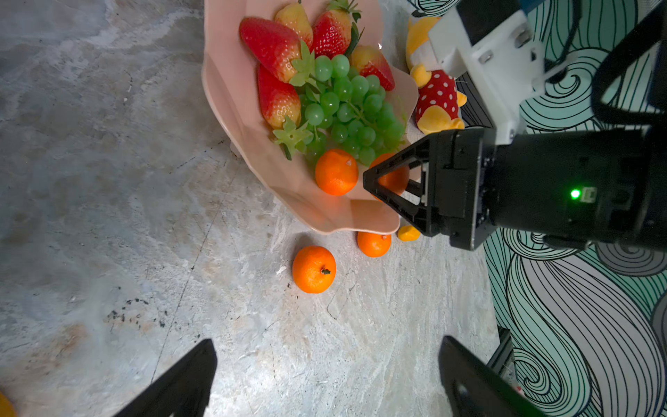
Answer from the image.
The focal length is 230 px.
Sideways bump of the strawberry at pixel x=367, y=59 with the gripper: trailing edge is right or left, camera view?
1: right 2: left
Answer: 2
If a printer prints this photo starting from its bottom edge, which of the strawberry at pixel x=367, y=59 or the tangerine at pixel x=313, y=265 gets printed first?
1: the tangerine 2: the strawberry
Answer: 1
